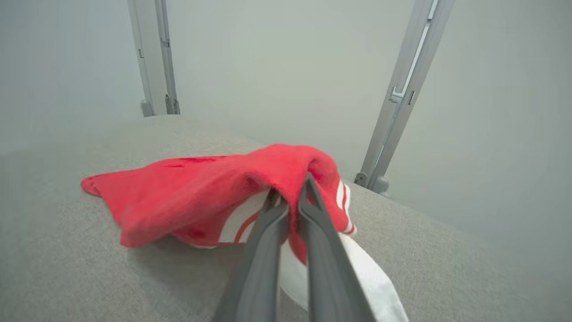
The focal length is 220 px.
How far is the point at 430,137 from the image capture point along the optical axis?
531 mm

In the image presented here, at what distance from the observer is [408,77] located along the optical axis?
504 millimetres

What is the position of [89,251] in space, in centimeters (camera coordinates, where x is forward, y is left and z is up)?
(22.0, 20.3, -9.4)

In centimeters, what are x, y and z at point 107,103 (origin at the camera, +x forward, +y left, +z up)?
(80.9, 67.2, 21.7)

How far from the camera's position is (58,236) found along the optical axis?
22.9cm

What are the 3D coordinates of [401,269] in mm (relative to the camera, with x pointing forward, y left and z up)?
(234, -125, -117)

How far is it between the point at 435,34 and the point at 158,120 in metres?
0.635

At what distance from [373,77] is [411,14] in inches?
5.71

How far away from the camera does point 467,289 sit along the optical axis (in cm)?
22.1

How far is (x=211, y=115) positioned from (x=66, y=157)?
0.603 m

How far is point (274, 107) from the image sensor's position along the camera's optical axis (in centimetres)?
74.8

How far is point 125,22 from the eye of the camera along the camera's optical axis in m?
0.782

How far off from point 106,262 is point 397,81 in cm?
61.4

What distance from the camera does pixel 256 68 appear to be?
723mm

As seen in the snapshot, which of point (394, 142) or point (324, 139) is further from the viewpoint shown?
point (324, 139)

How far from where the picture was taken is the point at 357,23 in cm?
51.7

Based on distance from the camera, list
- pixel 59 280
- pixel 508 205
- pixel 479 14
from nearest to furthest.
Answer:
1. pixel 59 280
2. pixel 479 14
3. pixel 508 205

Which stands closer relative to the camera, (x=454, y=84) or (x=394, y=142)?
(x=454, y=84)

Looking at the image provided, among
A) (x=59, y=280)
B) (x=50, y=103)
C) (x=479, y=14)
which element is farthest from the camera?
(x=50, y=103)

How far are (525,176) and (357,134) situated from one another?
375 millimetres

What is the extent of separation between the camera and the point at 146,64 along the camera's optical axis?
35.18 inches

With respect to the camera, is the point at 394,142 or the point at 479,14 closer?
the point at 479,14

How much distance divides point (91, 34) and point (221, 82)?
0.445m
